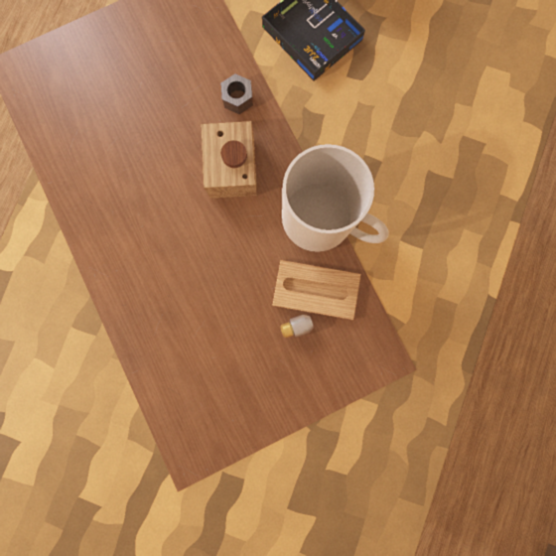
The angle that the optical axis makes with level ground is 85°.
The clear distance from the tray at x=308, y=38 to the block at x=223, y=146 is 11.2 centimeters.
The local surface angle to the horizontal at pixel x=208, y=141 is 0°.
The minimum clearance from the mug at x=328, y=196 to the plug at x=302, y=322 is 8.2 centimeters.
